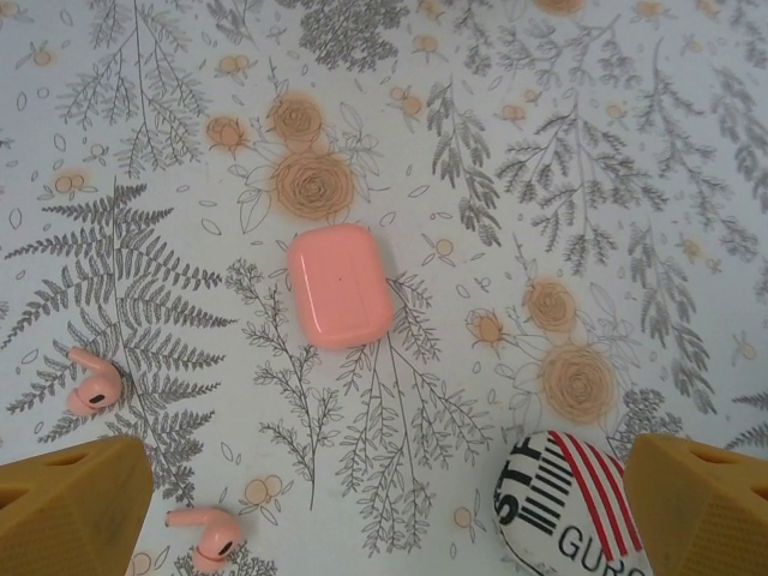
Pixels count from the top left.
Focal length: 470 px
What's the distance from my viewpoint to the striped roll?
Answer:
Roughly 7.7 in.
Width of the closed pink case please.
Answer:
Roughly 1.7 in.
